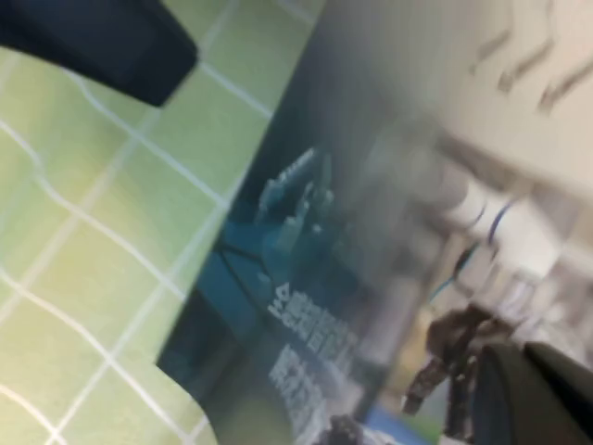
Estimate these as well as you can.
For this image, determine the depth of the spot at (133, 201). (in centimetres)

25.0 centimetres

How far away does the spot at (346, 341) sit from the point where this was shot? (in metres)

0.209 metres

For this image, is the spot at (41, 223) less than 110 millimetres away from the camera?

no

